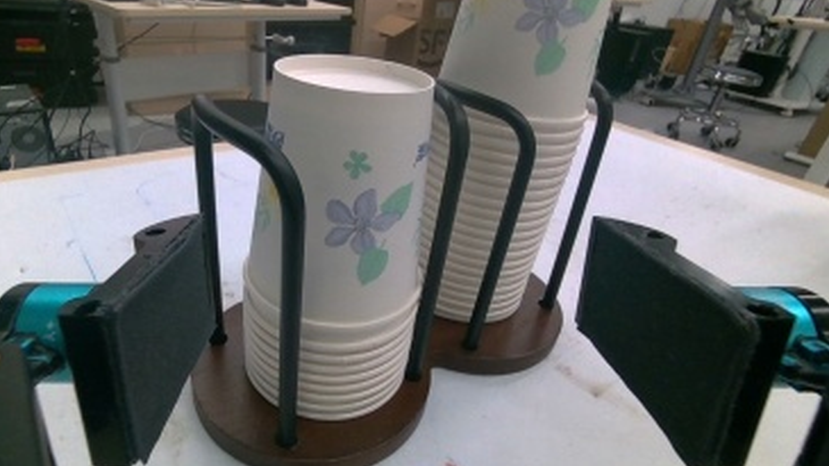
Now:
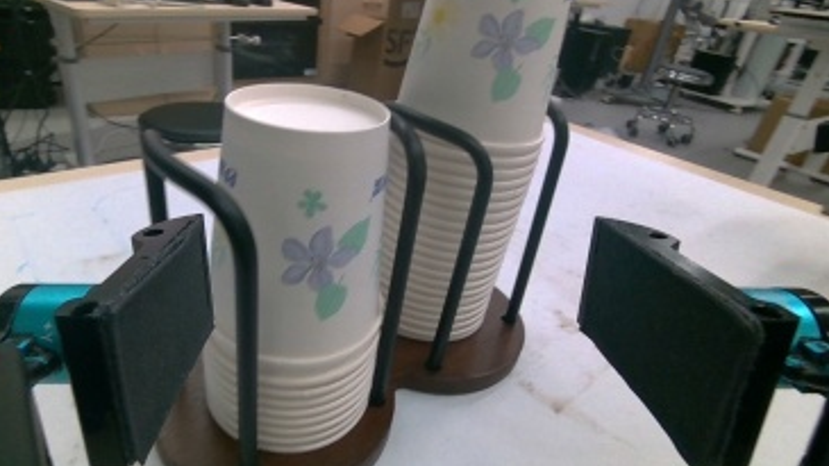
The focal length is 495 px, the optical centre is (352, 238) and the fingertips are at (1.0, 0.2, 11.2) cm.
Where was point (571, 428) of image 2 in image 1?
[610, 412]
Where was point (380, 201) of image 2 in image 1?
[423, 167]
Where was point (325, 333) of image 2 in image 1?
[366, 298]
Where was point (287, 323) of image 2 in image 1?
[329, 287]
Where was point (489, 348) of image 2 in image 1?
[526, 331]
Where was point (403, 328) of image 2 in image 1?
[439, 308]
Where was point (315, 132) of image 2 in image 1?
[362, 92]
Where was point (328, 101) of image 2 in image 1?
[372, 71]
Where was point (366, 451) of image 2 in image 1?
[402, 422]
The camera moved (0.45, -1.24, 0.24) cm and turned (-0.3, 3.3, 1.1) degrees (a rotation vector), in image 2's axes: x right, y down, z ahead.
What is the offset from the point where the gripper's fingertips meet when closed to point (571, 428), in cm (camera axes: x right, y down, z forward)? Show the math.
Same point in image 1: (610, 412)
Lens distortion: small
Without the rotation = (610, 412) rotated by (0.3, -3.3, -1.1) degrees = (577, 400)
Parallax in y = 400 - 428 = -28 px
Pixels from centre = 400 - 238 = 162 px
Depth = (focal length * move down - pixels from centre * move ahead) / parallax = (495 * (-1.24) - 162 * 0.24) / (-28) = (-613.8 - 38.88) / (-28) = -652.68 / (-28) = 23.3 cm
Right of the camera = (x - centre x) * depth / focal length = (571 - 352) * 23.3 / 495 = 10.3 cm
Down from the camera = (y - centre y) * depth / focal length = (428 - 238) * 23.3 / 495 = 8.9 cm
From the fingertips = (right, down, depth) - fingertips = (10.3, 8.9, 23.3) - (1.0, 0.2, 11.2) = (9.3, 8.7, 12.1) cm
Between the fingers? no
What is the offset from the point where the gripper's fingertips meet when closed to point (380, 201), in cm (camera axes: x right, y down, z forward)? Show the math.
Same point in image 1: (423, 167)
Lens distortion: small
Without the rotation = (423, 167) rotated by (0.3, -3.3, -1.1) degrees = (393, 164)
Parallax in y = 164 - 201 = -37 px
Pixels from centre = 164 - 238 = -74 px
Depth = (focal length * move down - pixels from centre * move ahead) / parallax = (495 * (-1.24) - (-74) * 0.24) / (-37) = (-613.8 - (-17.76)) / (-37) = -596.04 / (-37) = 16.1 cm
Right of the camera = (x - centre x) * depth / focal length = (380 - 352) * 16.1 / 495 = 0.9 cm
Down from the camera = (y - centre y) * depth / focal length = (201 - 238) * 16.1 / 495 = -1.2 cm
From the fingertips = (right, down, depth) - fingertips = (0.9, -1.2, 16.1) - (1.0, 0.2, 11.2) = (-0.1, -1.4, 4.9) cm
Between the fingers? no
